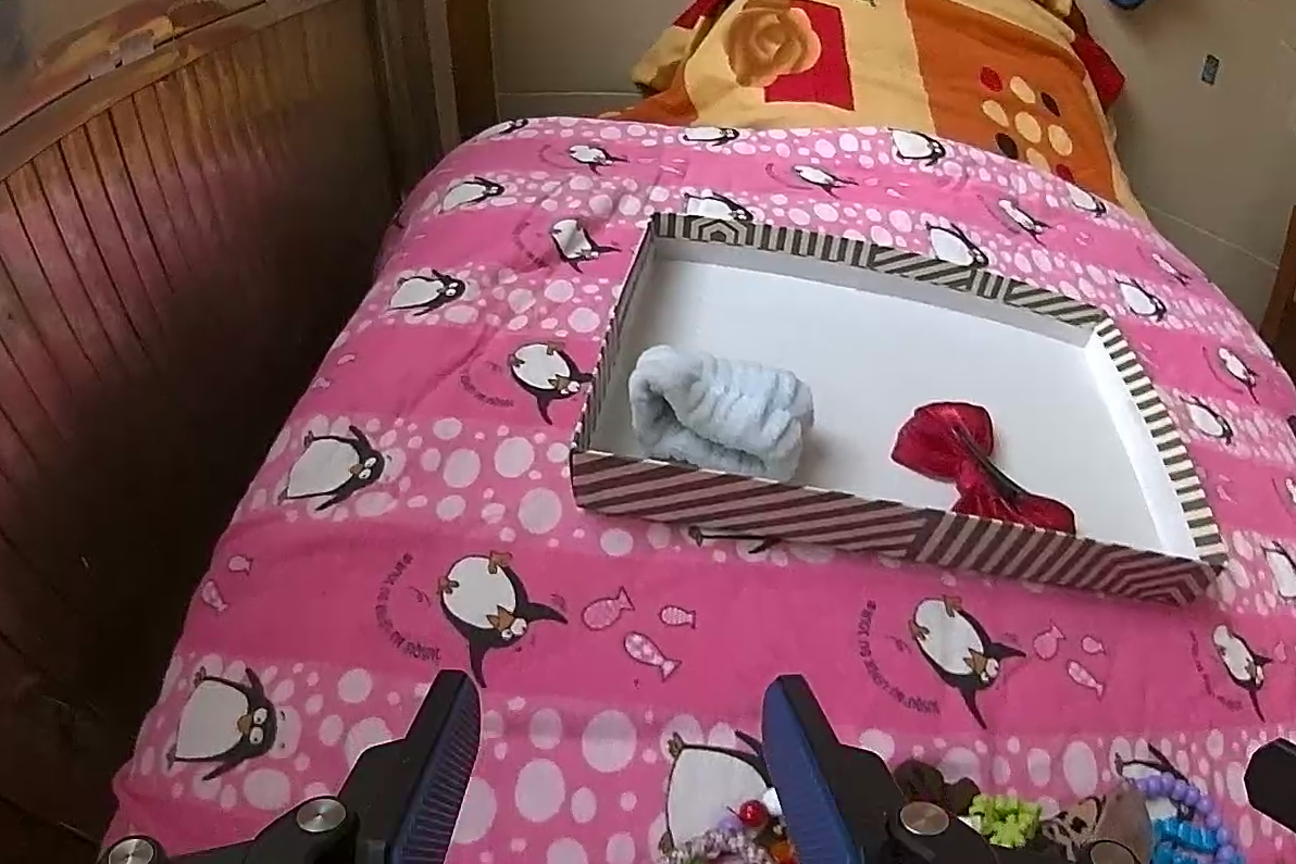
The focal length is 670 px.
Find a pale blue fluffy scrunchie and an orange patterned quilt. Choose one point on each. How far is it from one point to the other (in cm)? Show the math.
Pale blue fluffy scrunchie: pixel (708, 411), depth ≈ 27.8 cm
Orange patterned quilt: pixel (822, 24), depth ≈ 51.9 cm
Difference in the image plane ≈ 50.0 cm
Depth difference = 51.9 − 27.8 = 24.1 cm
Total distance = √(difference in the image plane² + depth difference²) = √(50.0² + 24.1²) = 55.5 cm
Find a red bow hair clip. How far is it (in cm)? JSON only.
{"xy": [949, 436], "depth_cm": 29.8}
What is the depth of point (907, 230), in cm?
45.0
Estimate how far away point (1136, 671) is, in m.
0.237
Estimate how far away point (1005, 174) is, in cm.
48.5
